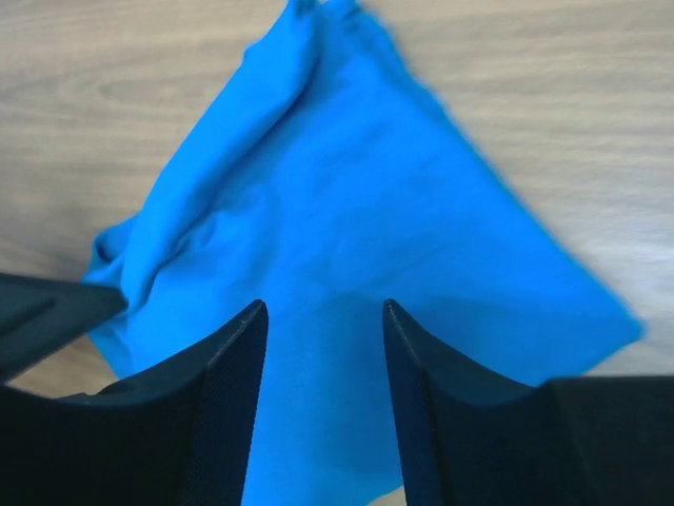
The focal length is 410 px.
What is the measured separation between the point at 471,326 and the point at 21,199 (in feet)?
1.077

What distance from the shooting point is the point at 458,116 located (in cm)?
18.7

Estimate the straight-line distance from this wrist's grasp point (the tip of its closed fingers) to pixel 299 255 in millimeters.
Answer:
64

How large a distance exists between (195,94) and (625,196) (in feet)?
0.740

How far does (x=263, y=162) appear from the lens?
21.0 centimetres

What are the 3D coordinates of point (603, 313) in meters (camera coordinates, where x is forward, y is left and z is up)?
(0.163, -0.105, -0.023)

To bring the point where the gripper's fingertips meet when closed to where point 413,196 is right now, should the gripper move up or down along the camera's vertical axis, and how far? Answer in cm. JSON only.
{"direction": "up", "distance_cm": 4.7}

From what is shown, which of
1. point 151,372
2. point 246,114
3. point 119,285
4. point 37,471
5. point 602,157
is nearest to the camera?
point 37,471

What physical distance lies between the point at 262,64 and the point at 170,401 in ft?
0.565

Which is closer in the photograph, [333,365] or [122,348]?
[333,365]

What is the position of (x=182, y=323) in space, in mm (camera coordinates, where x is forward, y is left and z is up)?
(221, 84, -36)

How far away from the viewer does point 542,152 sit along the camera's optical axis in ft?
0.571

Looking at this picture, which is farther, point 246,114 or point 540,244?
point 246,114

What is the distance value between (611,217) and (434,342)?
0.112 metres

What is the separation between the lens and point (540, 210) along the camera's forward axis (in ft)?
0.574

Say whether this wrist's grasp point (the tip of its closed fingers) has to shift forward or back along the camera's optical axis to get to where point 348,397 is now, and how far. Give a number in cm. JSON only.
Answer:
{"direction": "forward", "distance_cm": 4.8}

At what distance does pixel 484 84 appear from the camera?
0.598 feet

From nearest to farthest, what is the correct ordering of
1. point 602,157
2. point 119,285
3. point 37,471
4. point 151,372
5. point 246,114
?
point 37,471, point 151,372, point 602,157, point 246,114, point 119,285

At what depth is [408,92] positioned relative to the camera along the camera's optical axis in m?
0.190

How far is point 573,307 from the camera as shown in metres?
0.167

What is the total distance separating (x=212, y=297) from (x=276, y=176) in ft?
0.232

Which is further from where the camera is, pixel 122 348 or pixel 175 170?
pixel 122 348

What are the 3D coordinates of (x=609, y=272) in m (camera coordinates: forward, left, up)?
(0.166, -0.109, -0.007)

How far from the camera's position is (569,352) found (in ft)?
0.554

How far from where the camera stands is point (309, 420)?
20.2 centimetres

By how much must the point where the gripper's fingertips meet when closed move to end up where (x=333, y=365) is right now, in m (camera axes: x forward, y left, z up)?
(0.052, -0.003, -0.034)

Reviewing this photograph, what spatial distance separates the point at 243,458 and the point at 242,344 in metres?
0.032
